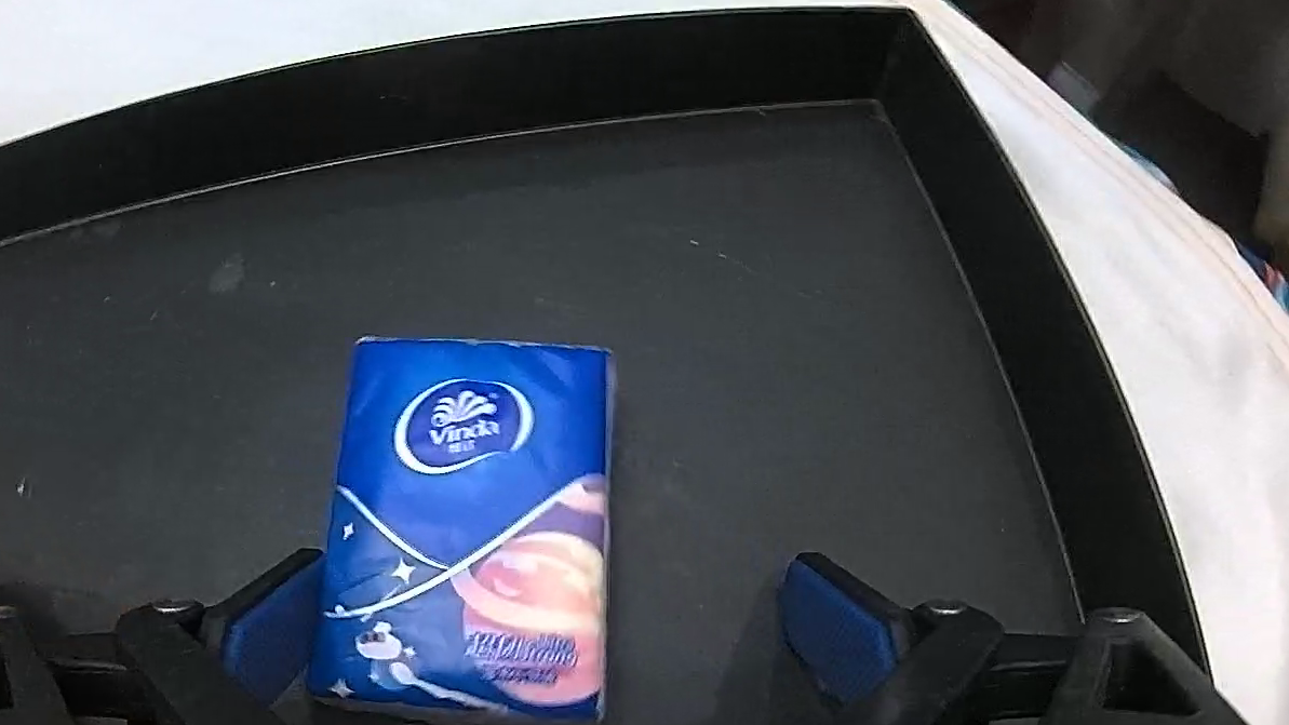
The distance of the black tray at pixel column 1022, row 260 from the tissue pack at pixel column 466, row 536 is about 0.12 m.
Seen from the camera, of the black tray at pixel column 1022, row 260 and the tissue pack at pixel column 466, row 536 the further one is the black tray.
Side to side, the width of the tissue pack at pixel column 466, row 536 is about 0.04 m.
